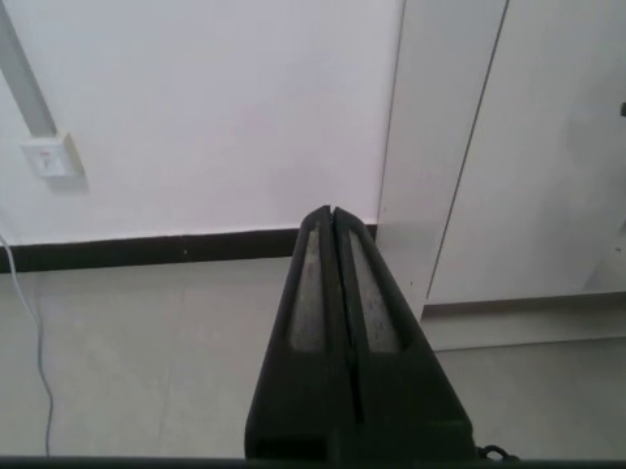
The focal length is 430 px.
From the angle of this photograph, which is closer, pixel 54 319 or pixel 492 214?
pixel 492 214

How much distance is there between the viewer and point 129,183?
63.1 cm

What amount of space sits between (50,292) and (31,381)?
15.4 cm

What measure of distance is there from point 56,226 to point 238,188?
299 mm

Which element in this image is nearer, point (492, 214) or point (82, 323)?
point (492, 214)

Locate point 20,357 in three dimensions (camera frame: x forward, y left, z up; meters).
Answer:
(0.606, 0.438, -0.184)

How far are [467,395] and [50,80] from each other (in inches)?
27.79

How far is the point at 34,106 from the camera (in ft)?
1.76

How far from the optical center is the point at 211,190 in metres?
0.66

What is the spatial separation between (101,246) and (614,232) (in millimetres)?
731

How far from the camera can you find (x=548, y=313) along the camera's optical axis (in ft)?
2.25

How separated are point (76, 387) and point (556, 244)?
66.0cm

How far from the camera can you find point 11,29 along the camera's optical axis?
0.49m

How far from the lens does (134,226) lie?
2.222 feet

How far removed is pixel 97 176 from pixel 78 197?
0.166 feet

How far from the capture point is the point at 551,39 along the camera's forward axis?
0.35 metres

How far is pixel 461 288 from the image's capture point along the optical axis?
0.54m

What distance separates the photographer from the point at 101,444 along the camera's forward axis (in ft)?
1.74

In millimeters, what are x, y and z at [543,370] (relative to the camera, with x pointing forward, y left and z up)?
(638, -341, -203)

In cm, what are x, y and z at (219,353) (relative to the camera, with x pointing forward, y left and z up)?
(62.3, 14.1, -17.8)
